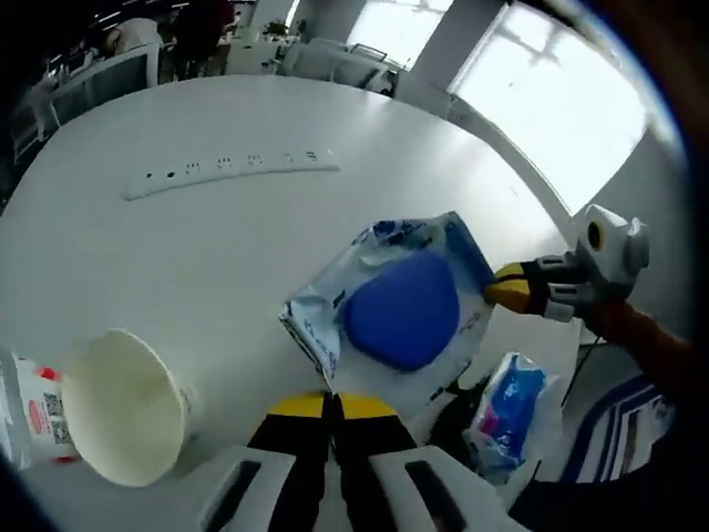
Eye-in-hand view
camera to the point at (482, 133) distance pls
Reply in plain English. Seen from the camera, the point at (482, 133) lies at a depth of 170.6 cm.
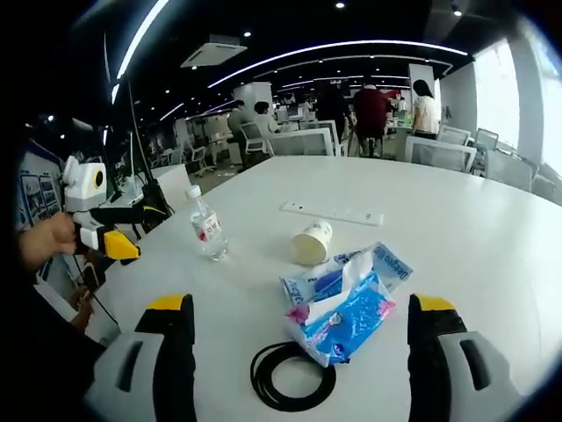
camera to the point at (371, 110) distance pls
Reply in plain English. Seen from the camera, the point at (371, 110) lies at a depth of 217.2 cm.
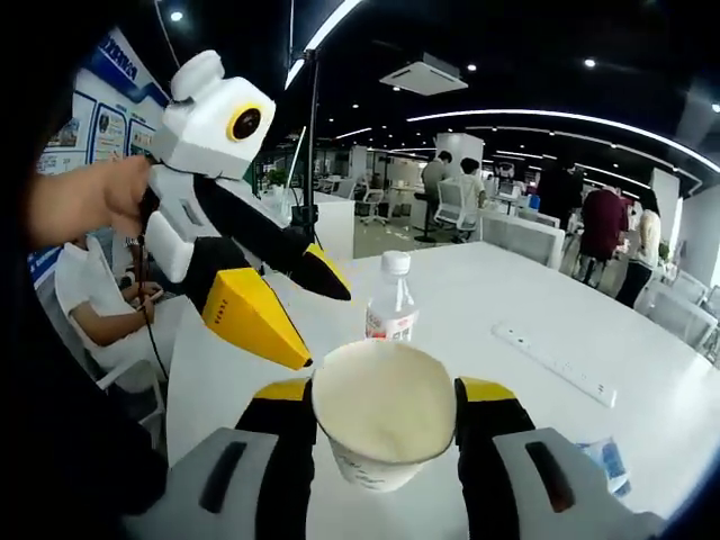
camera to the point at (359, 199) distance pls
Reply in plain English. Seen from the camera, the point at (359, 199) lies at a depth of 481.6 cm.
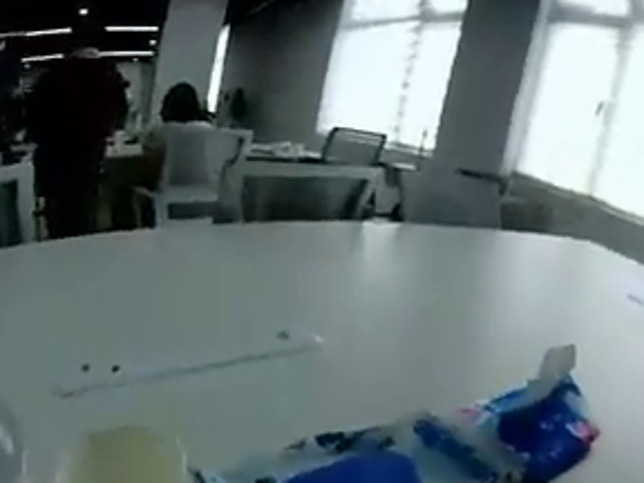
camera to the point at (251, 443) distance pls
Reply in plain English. Seen from the camera, the point at (251, 443) lies at a depth of 35.8 cm.
